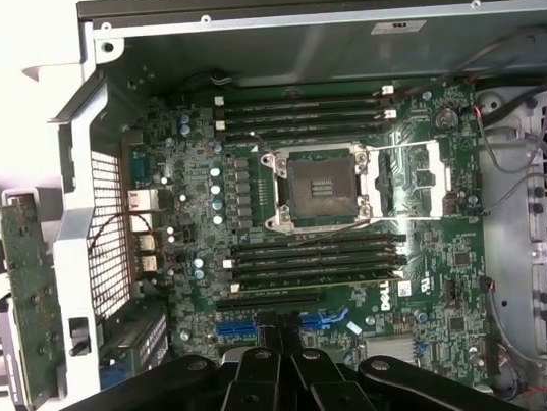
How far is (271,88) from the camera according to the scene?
13.80 inches

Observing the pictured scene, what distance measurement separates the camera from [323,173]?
1.161 ft

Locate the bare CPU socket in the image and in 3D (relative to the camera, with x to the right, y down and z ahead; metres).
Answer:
(323,187), at (0.043, -0.016, 0.354)

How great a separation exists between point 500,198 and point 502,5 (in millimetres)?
211

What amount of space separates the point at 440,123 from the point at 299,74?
13.1cm

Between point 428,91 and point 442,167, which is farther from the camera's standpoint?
point 428,91

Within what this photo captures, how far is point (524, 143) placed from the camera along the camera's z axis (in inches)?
14.99

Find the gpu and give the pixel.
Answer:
[29,296]

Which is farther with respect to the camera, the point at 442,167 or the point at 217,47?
the point at 442,167

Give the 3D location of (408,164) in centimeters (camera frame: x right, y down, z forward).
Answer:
(12.0, -3.6, 36.0)

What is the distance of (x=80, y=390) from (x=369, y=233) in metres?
0.253

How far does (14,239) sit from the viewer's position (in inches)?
11.30

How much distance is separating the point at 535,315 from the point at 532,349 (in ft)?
0.103

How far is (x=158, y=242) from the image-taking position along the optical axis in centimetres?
33.6

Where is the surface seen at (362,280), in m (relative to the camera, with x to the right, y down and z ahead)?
(0.077, 0.066, 0.356)

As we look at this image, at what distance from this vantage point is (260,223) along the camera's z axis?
1.159 ft

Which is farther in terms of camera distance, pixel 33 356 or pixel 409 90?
pixel 409 90

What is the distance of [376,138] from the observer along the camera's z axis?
1.169 feet

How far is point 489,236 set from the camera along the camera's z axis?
37.7 centimetres
